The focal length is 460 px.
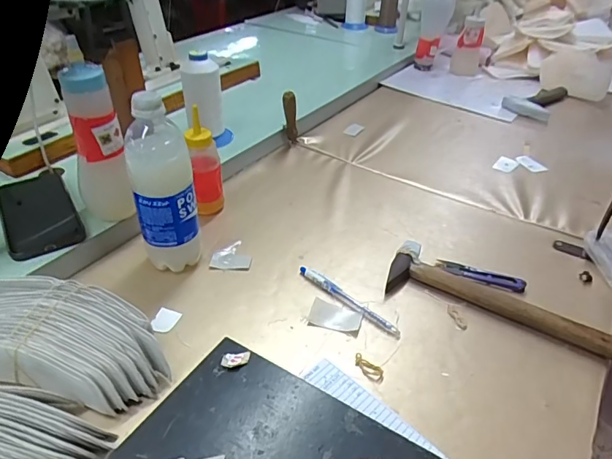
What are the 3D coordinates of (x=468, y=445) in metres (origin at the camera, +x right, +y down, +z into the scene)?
(0.137, 0.182, 0.387)

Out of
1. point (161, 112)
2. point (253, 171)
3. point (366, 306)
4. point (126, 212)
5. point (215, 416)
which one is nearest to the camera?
point (215, 416)

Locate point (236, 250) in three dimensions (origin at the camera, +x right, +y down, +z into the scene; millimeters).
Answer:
(-86, 26, 572)

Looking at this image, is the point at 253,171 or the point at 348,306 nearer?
the point at 348,306

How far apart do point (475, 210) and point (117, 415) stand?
0.52 metres

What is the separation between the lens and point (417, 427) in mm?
396

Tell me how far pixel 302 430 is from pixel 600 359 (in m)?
0.31

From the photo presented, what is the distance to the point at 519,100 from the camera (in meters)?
0.95

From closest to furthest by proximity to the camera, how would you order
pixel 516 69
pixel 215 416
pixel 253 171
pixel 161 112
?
pixel 215 416 < pixel 161 112 < pixel 253 171 < pixel 516 69

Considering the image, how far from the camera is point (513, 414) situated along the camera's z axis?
0.41 metres

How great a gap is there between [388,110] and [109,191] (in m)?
0.57

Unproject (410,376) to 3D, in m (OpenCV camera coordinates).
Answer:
(0.098, 0.138, 0.435)

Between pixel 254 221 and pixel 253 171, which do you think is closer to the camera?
pixel 254 221

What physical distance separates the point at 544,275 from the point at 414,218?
176mm

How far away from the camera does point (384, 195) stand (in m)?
0.69

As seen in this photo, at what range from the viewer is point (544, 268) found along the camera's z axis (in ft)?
1.88

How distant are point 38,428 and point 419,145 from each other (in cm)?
67.1

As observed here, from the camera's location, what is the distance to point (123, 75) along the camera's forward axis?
0.52 m

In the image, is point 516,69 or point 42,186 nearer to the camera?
point 42,186

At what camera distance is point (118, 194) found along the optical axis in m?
0.56

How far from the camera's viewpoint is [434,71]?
44.02 inches

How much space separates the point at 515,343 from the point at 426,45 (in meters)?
0.82

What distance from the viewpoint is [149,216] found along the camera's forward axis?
484 mm
